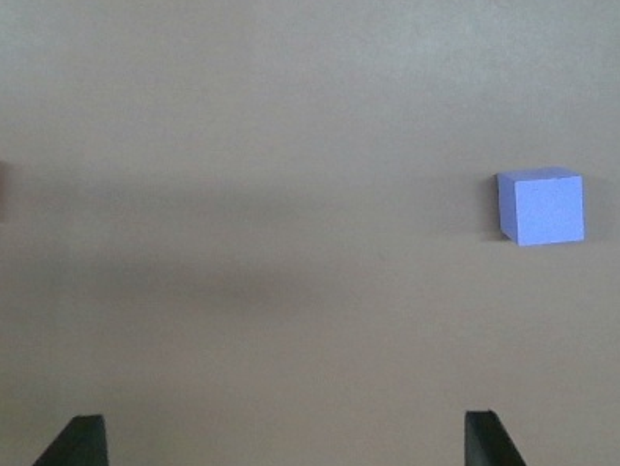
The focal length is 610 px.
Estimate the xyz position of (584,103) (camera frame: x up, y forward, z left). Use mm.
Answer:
(124, 567, -263)

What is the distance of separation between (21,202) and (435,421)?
48.1 centimetres

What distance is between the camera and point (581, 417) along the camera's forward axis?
0.632 m

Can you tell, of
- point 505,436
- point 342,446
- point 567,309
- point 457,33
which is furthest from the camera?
point 342,446

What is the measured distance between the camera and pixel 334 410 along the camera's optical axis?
0.647m

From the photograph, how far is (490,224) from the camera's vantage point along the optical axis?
0.596m

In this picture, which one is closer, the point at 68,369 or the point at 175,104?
the point at 175,104

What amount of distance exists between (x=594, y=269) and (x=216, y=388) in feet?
1.325

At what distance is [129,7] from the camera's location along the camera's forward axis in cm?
57.4

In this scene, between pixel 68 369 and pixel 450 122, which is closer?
pixel 450 122

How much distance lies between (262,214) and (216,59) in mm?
157

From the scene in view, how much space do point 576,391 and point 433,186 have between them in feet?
0.858

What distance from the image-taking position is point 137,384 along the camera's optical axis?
2.147 ft

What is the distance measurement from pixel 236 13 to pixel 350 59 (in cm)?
11.6

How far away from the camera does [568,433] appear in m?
0.637

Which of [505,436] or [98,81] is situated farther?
[98,81]

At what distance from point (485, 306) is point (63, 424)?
463mm

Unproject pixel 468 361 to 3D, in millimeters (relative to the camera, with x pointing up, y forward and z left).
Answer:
(-131, 627, -162)

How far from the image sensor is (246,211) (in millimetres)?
609

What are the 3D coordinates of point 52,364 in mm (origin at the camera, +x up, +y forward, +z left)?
(-138, 656, 271)

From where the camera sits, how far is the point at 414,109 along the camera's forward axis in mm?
578

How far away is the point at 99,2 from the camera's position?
0.575 m

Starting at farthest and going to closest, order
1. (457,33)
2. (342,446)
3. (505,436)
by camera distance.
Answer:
(342,446), (457,33), (505,436)
